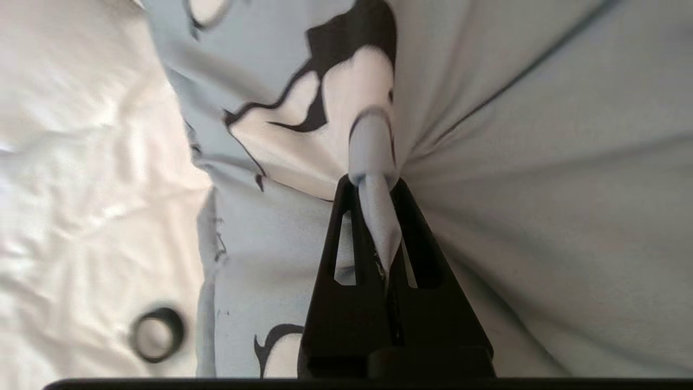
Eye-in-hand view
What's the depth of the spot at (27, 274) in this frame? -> 42.4 cm
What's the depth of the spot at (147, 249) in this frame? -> 40.6 cm
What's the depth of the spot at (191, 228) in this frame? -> 40.2 cm
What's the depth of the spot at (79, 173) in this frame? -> 44.3 cm
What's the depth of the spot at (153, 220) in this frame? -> 41.3 cm
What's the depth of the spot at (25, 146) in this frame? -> 45.1 cm
